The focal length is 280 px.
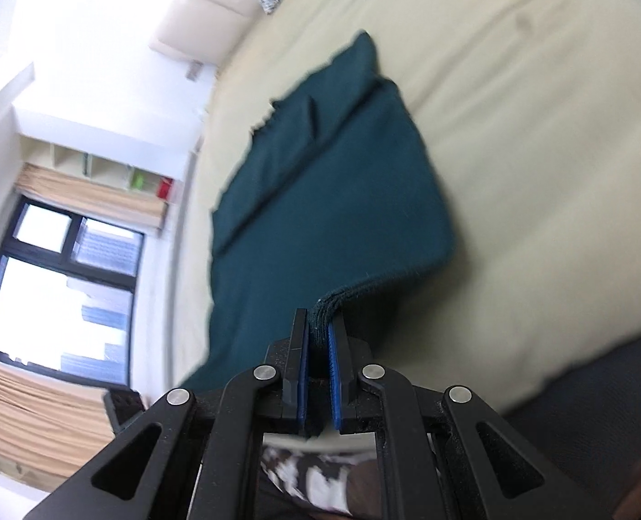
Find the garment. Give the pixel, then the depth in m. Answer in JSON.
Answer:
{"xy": [325, 188], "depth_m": 0.333}

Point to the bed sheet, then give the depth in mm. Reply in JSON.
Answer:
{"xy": [529, 133], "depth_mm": 151}

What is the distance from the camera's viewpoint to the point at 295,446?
0.986 feet

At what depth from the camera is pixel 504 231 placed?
0.167 meters

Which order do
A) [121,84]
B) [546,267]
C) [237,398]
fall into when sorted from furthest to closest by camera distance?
[121,84]
[546,267]
[237,398]

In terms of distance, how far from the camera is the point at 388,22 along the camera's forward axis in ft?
0.998

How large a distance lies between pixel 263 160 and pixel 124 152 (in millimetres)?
2471

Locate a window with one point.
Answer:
(60, 288)

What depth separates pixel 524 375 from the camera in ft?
0.446

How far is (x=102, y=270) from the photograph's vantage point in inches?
94.41

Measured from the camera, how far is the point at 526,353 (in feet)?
0.457

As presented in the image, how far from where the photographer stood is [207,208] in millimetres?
843

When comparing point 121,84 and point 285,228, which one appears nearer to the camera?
point 285,228

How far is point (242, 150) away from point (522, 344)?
0.734m

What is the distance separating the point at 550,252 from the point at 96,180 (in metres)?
3.463

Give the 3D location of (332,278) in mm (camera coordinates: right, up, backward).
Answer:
(12, -19, -294)

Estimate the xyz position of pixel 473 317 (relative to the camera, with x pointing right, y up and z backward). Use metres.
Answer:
(0.108, -0.042, -0.177)

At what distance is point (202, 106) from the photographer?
210.0 centimetres

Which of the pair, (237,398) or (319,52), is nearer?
(237,398)

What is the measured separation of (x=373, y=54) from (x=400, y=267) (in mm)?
303
